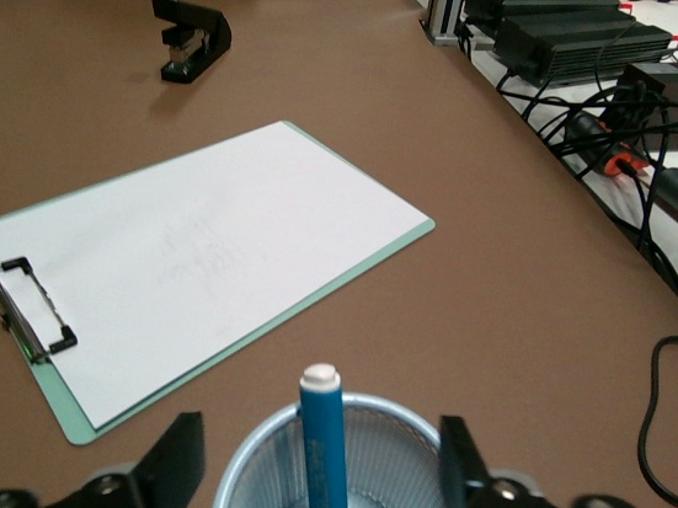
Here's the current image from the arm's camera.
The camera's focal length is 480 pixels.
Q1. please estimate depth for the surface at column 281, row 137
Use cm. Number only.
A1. 50.4

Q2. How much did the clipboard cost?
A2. Can't tell from the photo.

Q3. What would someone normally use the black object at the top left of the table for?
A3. It looks like a stapler, which is used to fasten sheets of paper together.

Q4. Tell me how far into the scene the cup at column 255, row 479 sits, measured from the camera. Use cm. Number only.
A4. 18.0

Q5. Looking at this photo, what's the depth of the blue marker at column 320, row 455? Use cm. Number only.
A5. 16.7

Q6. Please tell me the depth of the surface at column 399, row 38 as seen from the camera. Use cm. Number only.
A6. 74.4

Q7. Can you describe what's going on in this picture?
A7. A robot gripper is over a brown tabletop with a mesh cup holding a blue marker, a clipboard with white paper, a black stapler, and some black electronics and tangled cables off to the side.

